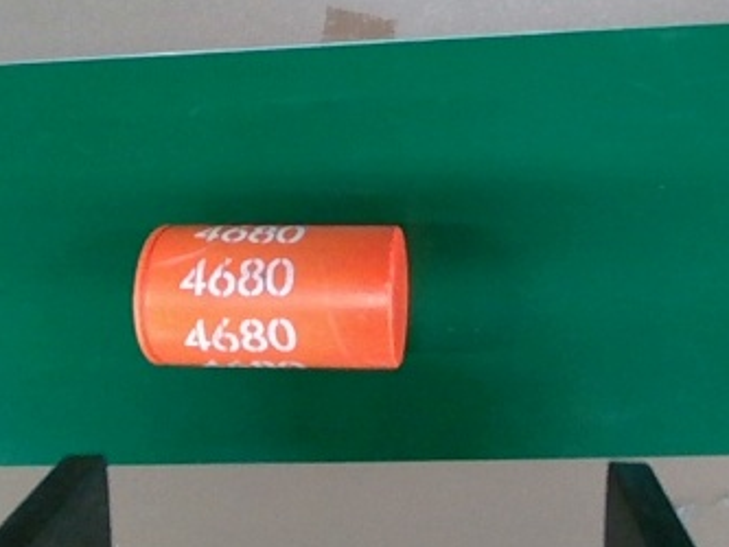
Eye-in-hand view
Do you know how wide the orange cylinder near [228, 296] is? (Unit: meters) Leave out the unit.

0.042

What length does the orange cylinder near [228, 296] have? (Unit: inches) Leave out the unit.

3.2

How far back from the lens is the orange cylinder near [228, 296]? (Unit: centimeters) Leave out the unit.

25.0

